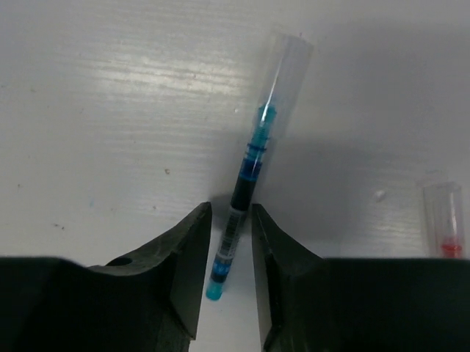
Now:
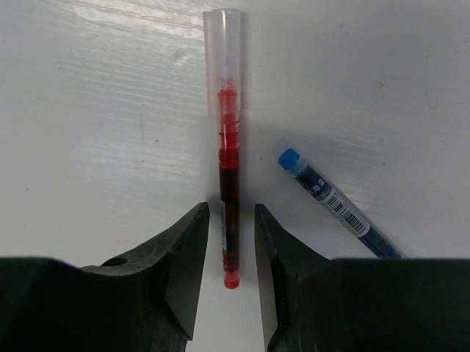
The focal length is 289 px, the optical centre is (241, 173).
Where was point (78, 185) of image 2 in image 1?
hidden
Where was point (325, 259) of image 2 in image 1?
on the gripper
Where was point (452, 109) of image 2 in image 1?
out of view
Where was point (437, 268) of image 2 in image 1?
on the gripper
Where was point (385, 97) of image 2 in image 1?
out of view
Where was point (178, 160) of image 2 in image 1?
hidden
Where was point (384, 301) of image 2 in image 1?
on the gripper
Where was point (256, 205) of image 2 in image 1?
on the gripper
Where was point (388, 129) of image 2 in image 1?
out of view
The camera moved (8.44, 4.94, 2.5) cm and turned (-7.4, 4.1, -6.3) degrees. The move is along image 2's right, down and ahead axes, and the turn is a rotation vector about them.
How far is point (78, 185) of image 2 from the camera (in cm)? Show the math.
In image 1: hidden, so can't triangulate
Depth by eye ≈ 15.0 cm
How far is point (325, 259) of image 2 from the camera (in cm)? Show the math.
In image 1: it moves with the camera, so can't triangulate
Depth by eye ≈ 7.9 cm
